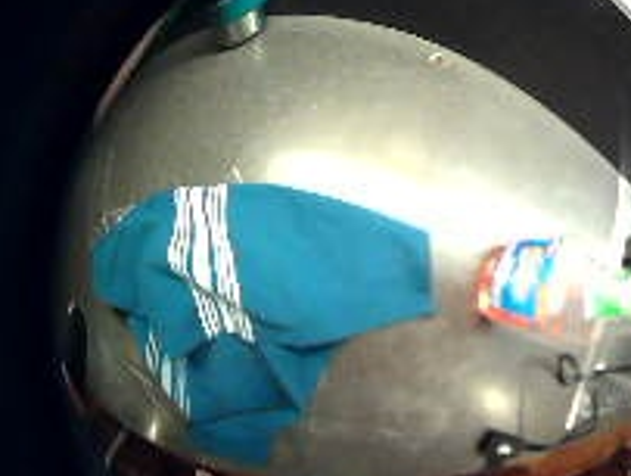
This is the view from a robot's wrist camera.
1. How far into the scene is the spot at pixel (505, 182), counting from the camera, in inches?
I'd estimate 9.4 in.
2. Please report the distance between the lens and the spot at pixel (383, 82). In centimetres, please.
Around 29.0 cm.
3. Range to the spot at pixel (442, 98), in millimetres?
Somewhere near 273 mm.
